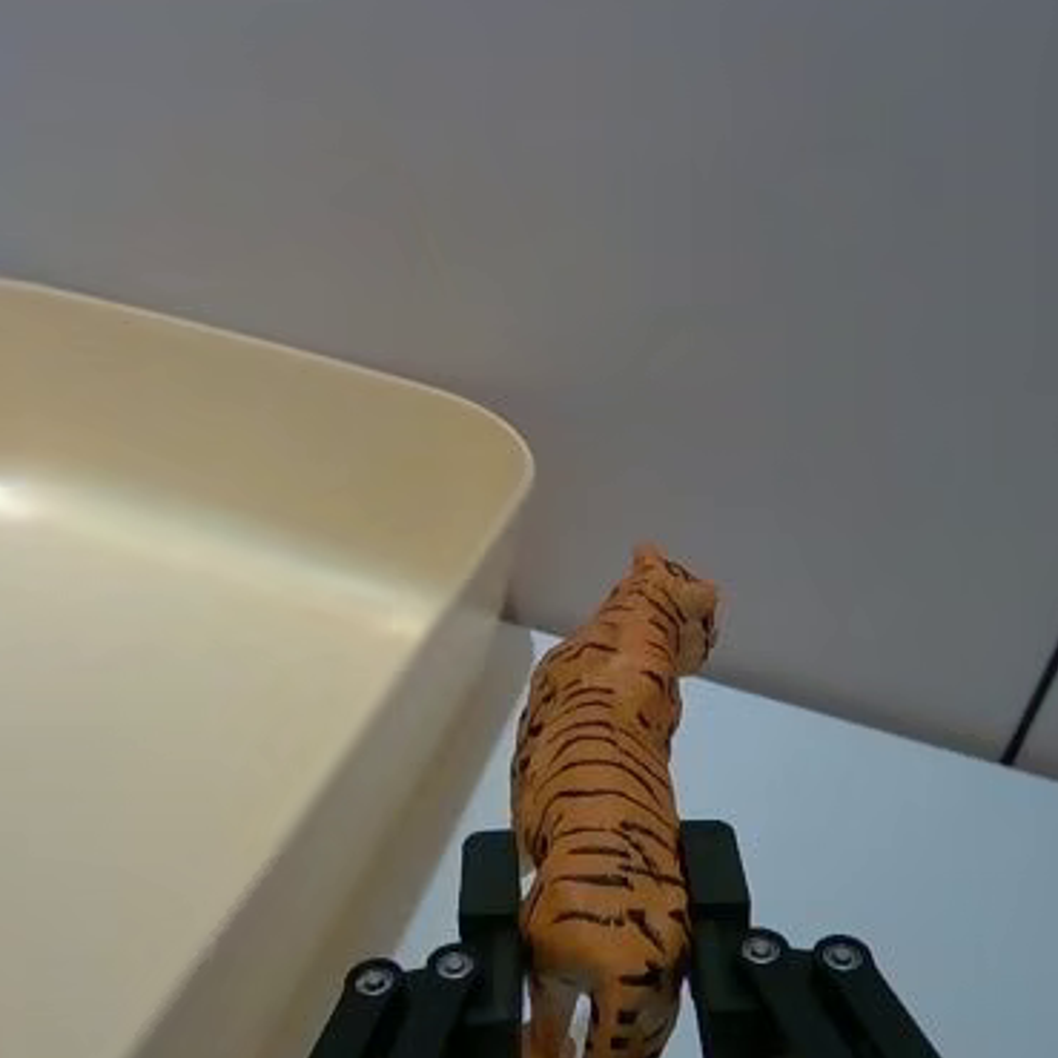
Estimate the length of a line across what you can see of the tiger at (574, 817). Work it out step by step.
Physical size ≈ 2.4 cm
Edges: (513, 812), (678, 826)
Size in the image = √((678 - 513)² + (826 - 812)²) = 166 px
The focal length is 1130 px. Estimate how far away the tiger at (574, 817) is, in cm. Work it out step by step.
Distance from the camera = focal length × physical size / size in the image = 1130 × 2.4 / 166 = 16.3 cm
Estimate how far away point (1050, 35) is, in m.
0.27
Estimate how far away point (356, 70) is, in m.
0.32
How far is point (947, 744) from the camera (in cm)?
39.1
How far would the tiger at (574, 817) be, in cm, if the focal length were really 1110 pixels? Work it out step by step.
Distance from the camera = focal length × physical size / size in the image = 1110 × 2.4 / 166 = 16.0 cm
